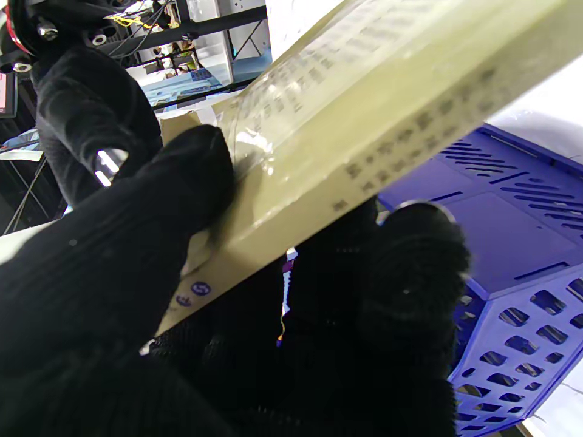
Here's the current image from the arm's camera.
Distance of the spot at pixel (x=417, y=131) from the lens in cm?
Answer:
7.0 cm
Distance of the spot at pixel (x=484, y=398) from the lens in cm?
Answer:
28.9 cm
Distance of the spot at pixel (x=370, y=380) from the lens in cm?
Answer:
8.8 cm
